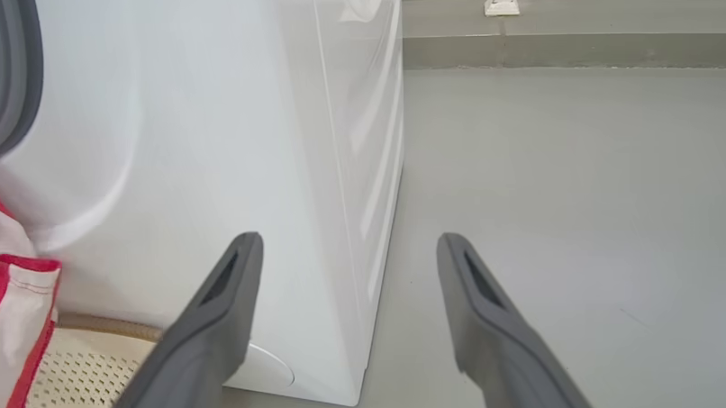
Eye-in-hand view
Question: how far away is the point at (77, 158) from the camera in this shot
Roughly is fine.
Answer: It's about 27 cm away.

Question: how far away is the point at (537, 377) from the camera in this shot
Roughly is fine.
Answer: It's about 7 cm away.

Question: how far away is the point at (576, 117) from the camera in this shot
Roughly is fine.
Answer: It's about 83 cm away.

